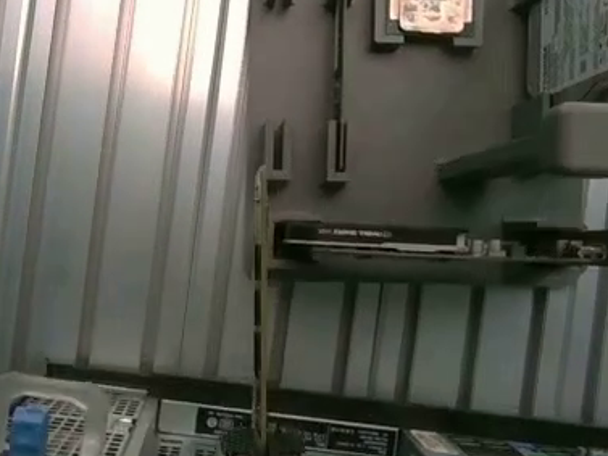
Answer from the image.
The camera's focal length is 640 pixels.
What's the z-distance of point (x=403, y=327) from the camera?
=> ~0.407 metres
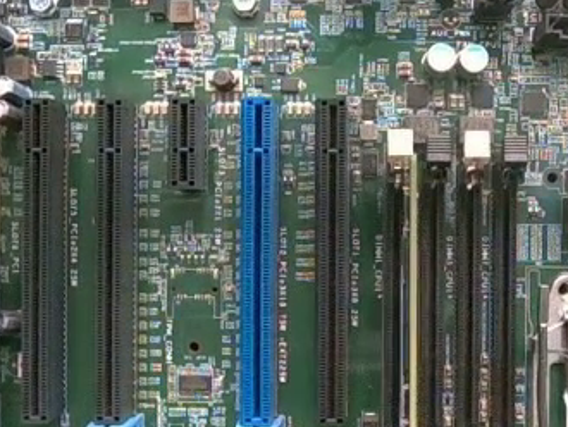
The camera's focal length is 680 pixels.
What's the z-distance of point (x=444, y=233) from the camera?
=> ~0.189 metres
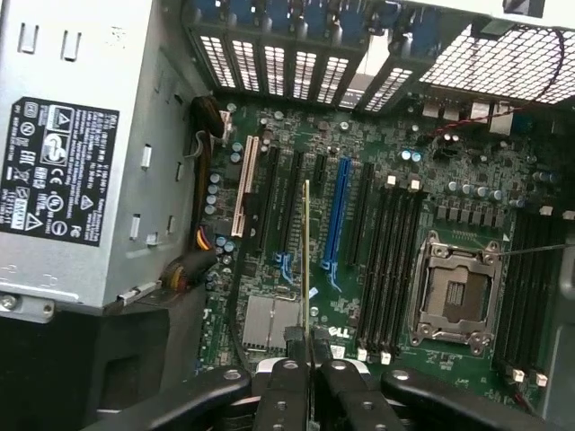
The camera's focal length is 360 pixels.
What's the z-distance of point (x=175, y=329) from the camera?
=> ~0.212 metres
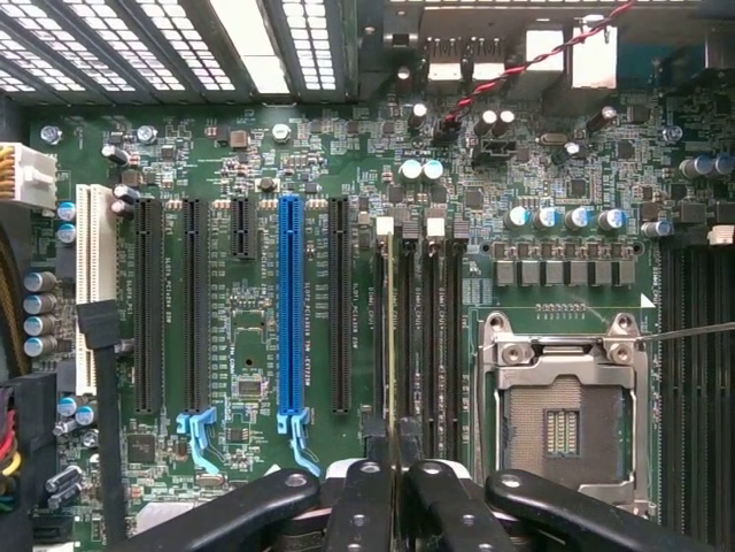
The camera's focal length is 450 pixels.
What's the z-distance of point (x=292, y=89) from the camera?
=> ~0.184 metres
